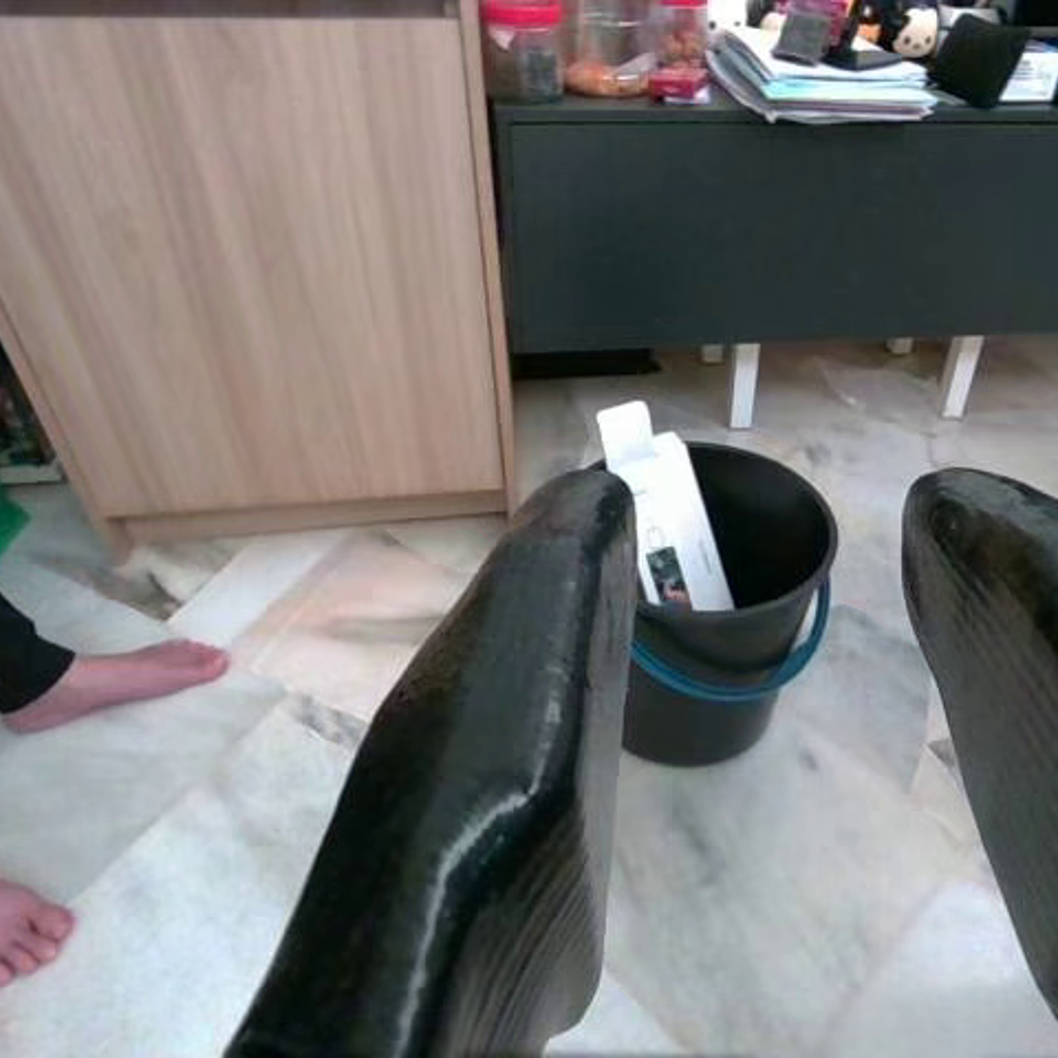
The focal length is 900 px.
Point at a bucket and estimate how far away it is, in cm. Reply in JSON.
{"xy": [710, 671], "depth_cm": 87.7}
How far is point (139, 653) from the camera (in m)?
1.070
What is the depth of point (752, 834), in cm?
94.5
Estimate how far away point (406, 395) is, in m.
1.156
